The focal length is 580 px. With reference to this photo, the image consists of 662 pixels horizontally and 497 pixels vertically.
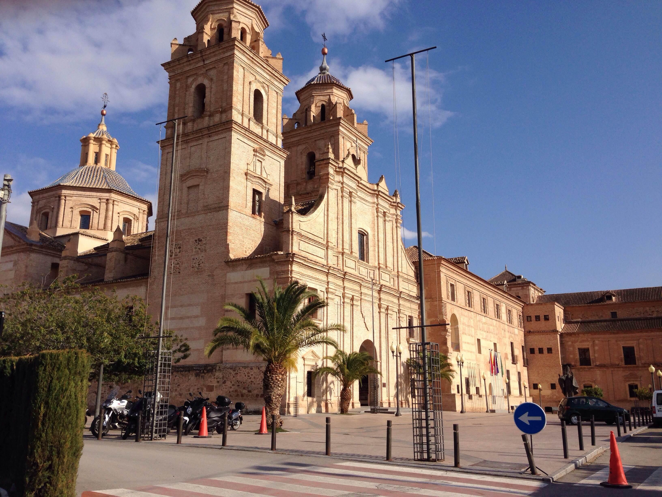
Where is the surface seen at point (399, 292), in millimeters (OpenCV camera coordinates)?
(4920, 3118, 41250)

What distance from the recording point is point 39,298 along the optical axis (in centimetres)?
2722

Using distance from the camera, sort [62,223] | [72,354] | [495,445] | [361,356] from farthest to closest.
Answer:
1. [62,223]
2. [361,356]
3. [495,445]
4. [72,354]

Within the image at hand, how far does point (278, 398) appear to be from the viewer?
21.2 m

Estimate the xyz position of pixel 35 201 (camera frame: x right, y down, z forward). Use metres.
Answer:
(-25.96, -4.13, 50.62)

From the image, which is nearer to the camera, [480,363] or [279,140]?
[279,140]

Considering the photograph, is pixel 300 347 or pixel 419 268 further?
pixel 300 347

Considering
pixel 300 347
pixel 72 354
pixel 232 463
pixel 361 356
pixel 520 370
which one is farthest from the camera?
pixel 520 370

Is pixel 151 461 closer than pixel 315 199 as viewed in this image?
Yes

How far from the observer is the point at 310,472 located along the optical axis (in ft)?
35.9

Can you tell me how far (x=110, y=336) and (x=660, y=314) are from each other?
63695 mm

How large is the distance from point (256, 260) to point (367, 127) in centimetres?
2258

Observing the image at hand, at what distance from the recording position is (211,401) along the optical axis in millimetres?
25719

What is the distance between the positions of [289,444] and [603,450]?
27.1ft

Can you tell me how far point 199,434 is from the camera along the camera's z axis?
59.1ft

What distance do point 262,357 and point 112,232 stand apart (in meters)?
28.2

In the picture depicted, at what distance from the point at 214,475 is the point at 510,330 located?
176ft

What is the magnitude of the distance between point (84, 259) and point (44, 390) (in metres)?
35.8

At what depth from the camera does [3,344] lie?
974 inches

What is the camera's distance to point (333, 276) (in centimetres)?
3481

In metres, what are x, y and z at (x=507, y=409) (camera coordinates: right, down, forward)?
(15.89, 14.45, 51.69)

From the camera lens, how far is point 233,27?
36281 mm

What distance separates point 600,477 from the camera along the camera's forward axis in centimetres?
1081
